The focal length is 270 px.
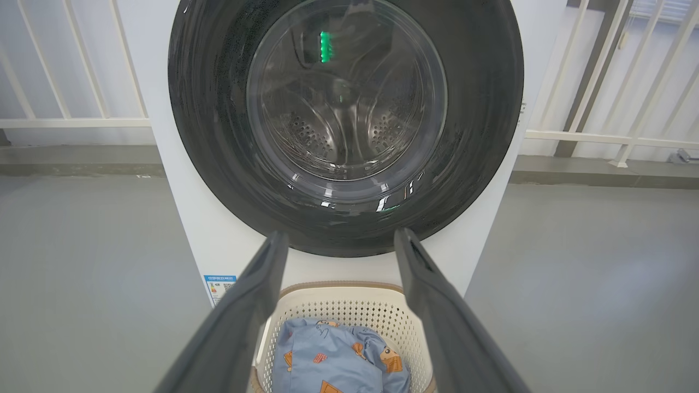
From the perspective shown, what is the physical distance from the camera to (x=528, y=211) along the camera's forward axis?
1.084m

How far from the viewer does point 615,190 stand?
122.7cm

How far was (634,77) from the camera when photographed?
1107mm

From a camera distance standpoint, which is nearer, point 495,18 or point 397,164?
point 495,18

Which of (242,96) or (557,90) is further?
(557,90)

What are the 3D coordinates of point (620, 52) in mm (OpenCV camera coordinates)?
(1166, -593, 1084)

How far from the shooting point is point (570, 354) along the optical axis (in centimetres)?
55.3

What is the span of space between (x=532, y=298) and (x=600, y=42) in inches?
46.09

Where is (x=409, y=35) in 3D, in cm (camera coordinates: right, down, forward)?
(8.1, -20.6, 35.4)

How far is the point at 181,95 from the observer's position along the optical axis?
1.152 feet

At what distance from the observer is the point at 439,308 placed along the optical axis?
7.3 cm

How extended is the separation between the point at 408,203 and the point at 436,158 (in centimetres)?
8.5

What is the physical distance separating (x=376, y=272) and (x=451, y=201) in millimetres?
230

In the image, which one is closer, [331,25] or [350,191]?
[331,25]

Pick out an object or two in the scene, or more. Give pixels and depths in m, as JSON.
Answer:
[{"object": "door", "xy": [480, 137], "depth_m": 0.384}, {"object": "basket", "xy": [338, 305], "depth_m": 0.562}]

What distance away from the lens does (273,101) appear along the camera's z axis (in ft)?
1.353

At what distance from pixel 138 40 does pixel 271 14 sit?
6.90 inches

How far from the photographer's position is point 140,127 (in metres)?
1.274
